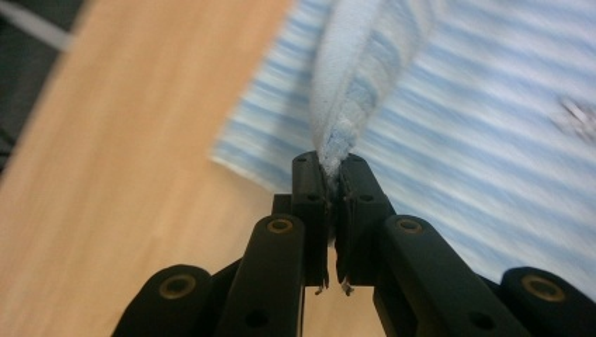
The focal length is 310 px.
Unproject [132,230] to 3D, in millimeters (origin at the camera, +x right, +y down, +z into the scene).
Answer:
(-150, 56, 275)

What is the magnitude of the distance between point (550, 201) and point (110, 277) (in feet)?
1.156

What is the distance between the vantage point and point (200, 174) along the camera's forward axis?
0.264m

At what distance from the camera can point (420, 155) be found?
21.9 cm

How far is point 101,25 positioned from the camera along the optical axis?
0.309m

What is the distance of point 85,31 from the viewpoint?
315mm

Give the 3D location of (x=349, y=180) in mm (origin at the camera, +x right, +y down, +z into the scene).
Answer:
(16, 4, 93)

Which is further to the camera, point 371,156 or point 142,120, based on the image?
point 142,120

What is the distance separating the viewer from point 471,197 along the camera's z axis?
208 millimetres

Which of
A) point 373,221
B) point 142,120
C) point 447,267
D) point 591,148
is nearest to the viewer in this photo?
point 447,267

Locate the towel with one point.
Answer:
(352, 77)

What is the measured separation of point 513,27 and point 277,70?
6.81 inches

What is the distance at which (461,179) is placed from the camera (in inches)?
8.29

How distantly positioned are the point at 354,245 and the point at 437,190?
158mm

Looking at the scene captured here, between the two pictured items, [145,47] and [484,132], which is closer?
[484,132]

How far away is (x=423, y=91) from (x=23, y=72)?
1.536m

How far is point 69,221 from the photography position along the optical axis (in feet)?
0.966

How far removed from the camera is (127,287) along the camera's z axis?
270mm
